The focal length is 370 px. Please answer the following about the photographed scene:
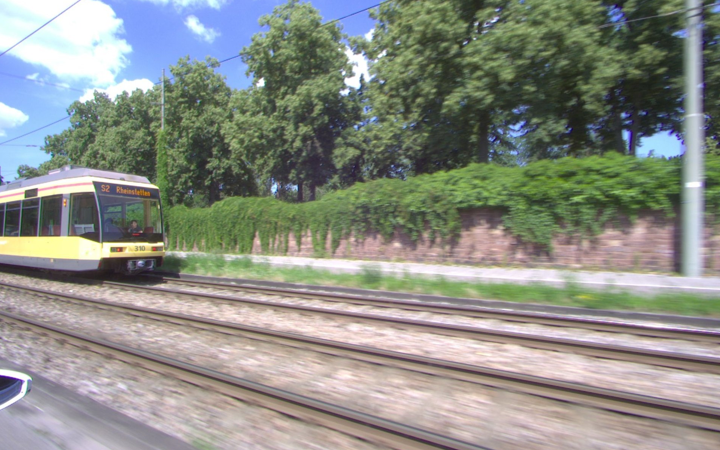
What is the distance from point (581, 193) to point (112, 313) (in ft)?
40.7

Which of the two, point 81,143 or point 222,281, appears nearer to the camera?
point 222,281

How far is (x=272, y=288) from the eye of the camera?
9493 millimetres

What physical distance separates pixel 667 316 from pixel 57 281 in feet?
49.9

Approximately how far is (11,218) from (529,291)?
1795cm

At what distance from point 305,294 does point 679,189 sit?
10.2 meters

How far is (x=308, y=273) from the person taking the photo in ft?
35.3

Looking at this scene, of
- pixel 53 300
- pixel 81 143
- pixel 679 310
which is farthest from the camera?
pixel 81 143

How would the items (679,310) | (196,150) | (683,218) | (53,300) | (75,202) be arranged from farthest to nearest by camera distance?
(196,150), (75,202), (683,218), (53,300), (679,310)

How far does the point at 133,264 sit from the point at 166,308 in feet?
15.9

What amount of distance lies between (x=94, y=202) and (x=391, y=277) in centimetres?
1332

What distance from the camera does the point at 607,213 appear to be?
35.8 ft

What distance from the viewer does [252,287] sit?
32.4ft

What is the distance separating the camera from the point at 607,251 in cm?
1106

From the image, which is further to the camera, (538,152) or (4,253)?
(538,152)

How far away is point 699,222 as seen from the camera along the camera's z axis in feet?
31.0

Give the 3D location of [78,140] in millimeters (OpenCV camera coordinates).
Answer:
(-34293, -9865, 45550)

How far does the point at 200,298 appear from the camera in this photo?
339 inches

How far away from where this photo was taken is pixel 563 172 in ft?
37.7

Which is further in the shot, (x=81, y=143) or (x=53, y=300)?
(x=81, y=143)

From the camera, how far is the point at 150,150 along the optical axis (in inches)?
1555

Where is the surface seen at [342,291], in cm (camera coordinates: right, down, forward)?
(-43, 160, 920)

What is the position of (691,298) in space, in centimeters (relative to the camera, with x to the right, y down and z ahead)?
(576, 123, 643)
